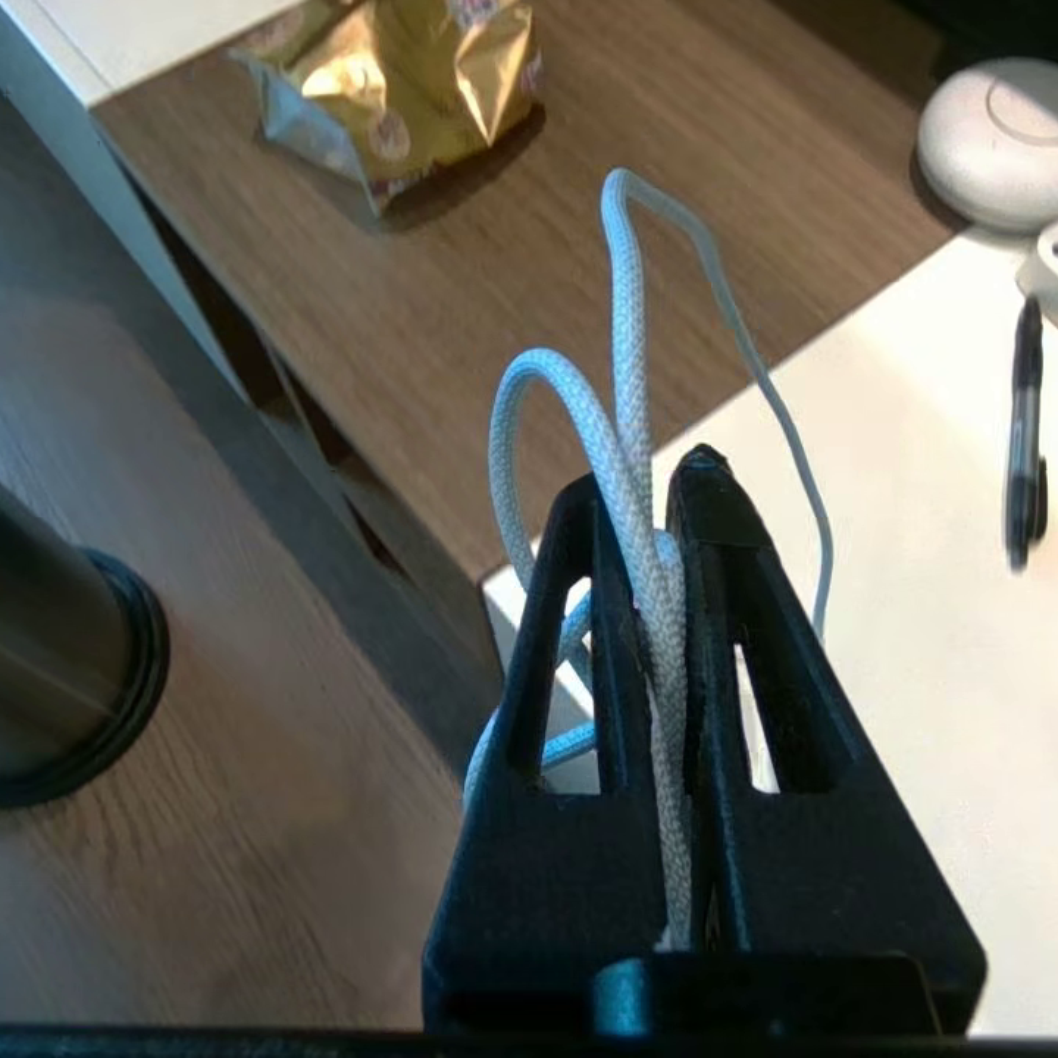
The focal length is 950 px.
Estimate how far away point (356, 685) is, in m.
0.804
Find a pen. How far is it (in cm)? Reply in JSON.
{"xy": [1023, 431], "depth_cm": 42.6}
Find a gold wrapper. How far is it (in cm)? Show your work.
Position in the image: (397, 78)
Opposite edges: (260, 106), (531, 106)
Apparent size = 531 - 260 = 271 px
Actual size ≈ 13.9 cm
Distance from the camera = focal length * actual size / apparent size = 950 * 13.9 / 271 = 48.7 cm
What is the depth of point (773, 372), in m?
0.450
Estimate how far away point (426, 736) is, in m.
0.783
